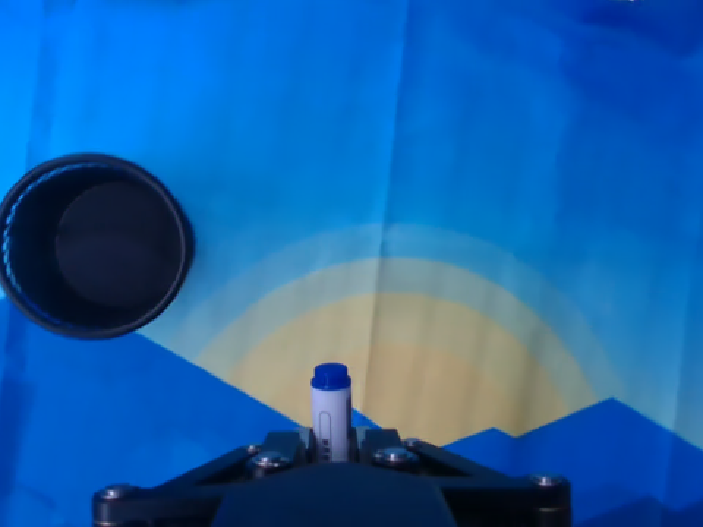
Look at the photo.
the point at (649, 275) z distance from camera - 0.474 meters
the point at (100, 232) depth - 0.401 meters
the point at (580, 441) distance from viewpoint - 0.468 meters
